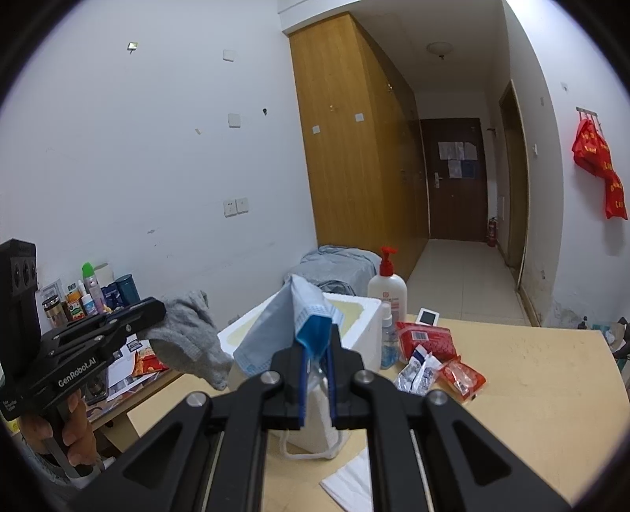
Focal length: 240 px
(1) How much more distant than the spot at pixel (198, 217) is the spot at pixel (391, 192)?
Solution: 2.2 ft
(2) Tell me the distance from the viewpoint to the spot at pixel (521, 237).
Solution: 6.7 ft
(3) Could you figure out which of the spot at pixel (178, 183) and the spot at pixel (424, 295) is farther away?
Solution: the spot at pixel (424, 295)
(4) At what distance from the camera does the spot at pixel (469, 249) appear?
Solution: 10.0 ft
(5) depth of the spot at pixel (345, 460)
Solution: 0.8 ft
(6) Find the real distance, not the image one, between the spot at pixel (198, 217) and the spot at pixel (345, 460).
Solution: 3.9 ft
